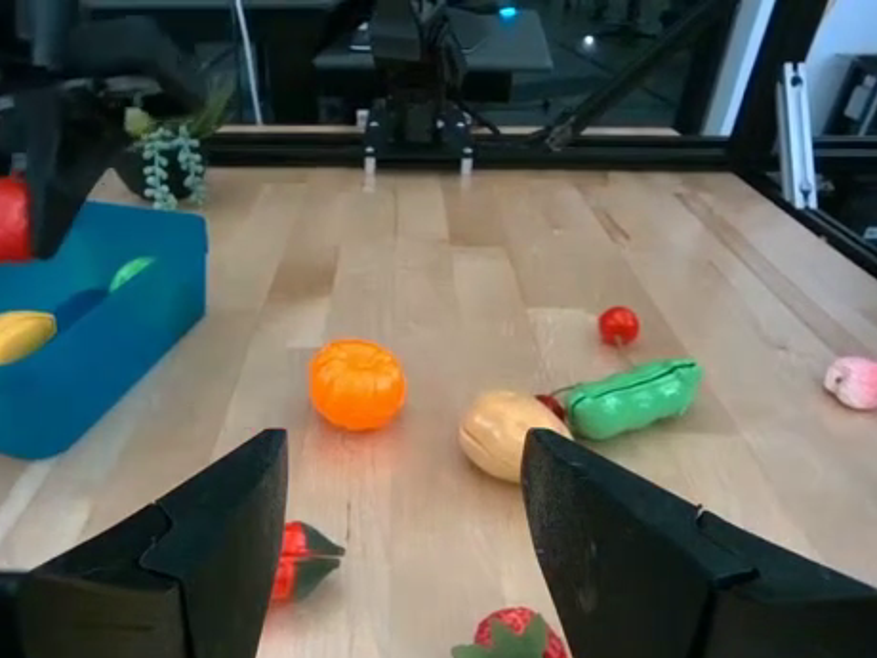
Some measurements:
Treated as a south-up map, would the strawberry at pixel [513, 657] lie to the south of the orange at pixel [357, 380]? No.
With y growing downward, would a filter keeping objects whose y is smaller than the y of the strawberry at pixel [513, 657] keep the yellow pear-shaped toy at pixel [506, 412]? Yes.
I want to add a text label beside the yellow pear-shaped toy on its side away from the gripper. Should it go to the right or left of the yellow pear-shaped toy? Right.
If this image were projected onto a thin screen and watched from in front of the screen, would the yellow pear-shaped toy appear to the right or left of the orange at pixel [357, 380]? Right.
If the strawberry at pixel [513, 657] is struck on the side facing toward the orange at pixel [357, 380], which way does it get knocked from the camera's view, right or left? Right.
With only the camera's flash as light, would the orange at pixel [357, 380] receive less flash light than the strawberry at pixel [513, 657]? Yes.
